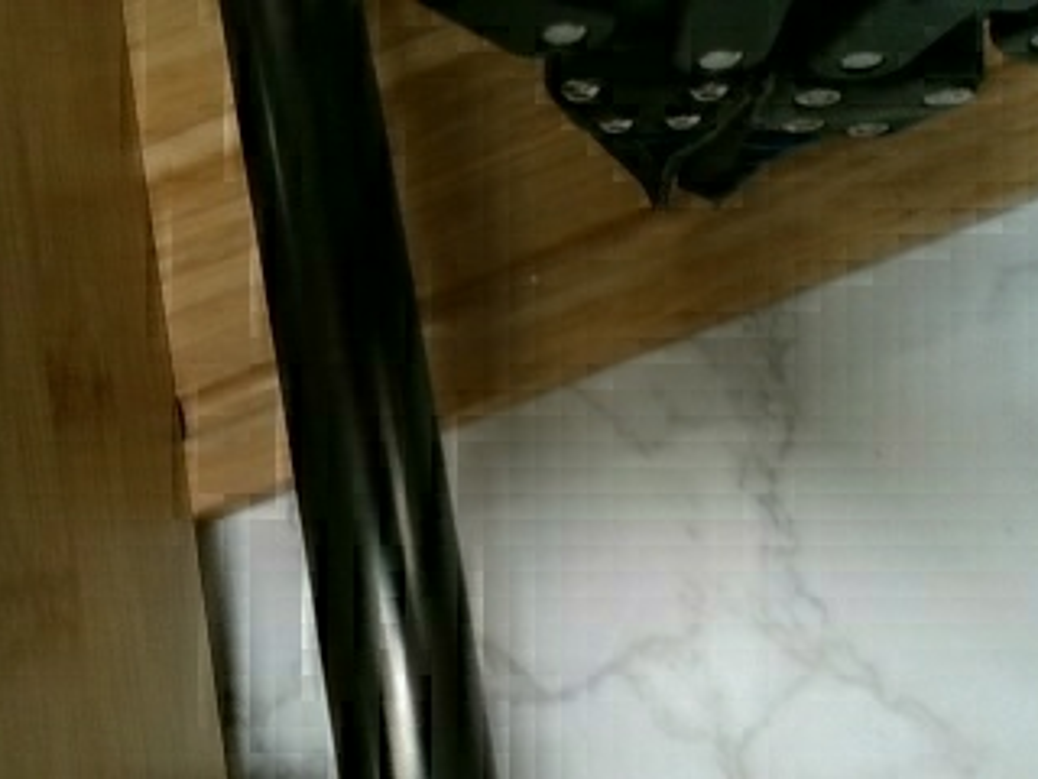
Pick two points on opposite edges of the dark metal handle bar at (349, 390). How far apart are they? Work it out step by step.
Physical size ≈ 2.0 cm
Edges: (288, 400), (426, 378)
Size in pixels = √((426 - 288)² + (400 - 378)²) = 140 px
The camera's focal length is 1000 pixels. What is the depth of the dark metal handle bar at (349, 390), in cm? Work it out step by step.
Distance = focal length · physical size / size in pixels = 1000 · 2.0 / 140 = 14.3 cm
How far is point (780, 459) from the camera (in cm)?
20.8
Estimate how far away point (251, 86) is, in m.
0.152
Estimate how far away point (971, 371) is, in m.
0.206
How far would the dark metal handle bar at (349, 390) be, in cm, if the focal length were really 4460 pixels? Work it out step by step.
Distance = focal length · physical size / size in pixels = 4460 · 2.0 / 140 = 63.7 cm
